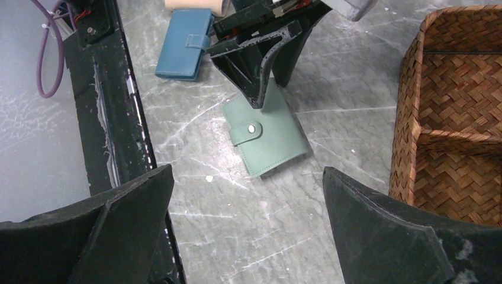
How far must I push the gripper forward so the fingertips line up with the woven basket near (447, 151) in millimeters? 75
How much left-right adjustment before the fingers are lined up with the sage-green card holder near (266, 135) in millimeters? right: 18
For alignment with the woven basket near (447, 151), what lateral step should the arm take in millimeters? right: 198
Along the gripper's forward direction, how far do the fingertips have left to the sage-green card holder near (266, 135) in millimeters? 121
